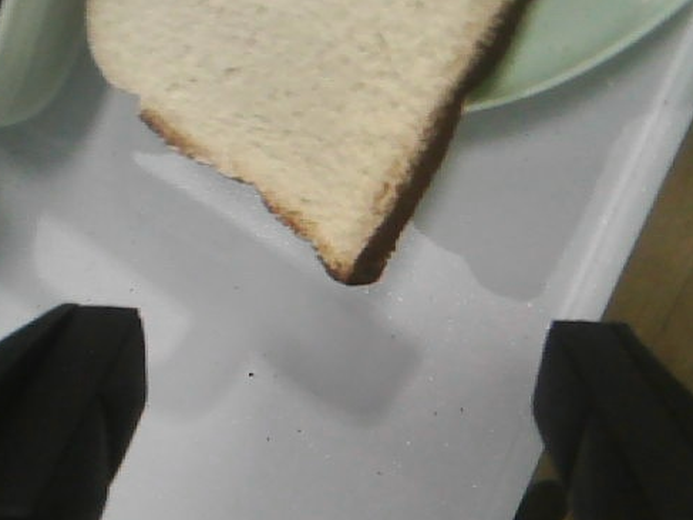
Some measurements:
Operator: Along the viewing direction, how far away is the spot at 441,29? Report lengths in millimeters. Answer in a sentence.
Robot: The camera is 164 mm from the spot at 441,29.
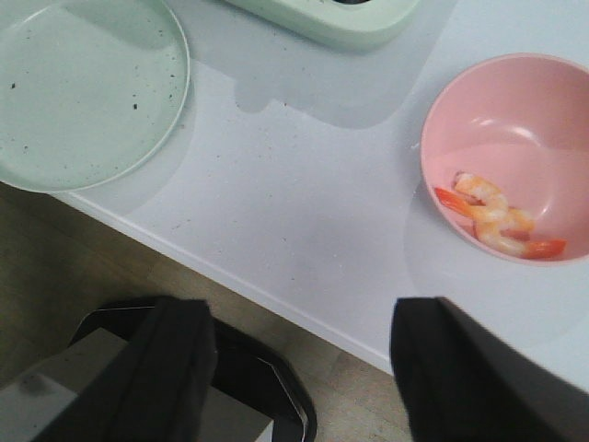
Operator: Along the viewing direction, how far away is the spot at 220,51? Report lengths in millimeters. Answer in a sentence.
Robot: The camera is 371 mm from the spot at 220,51.
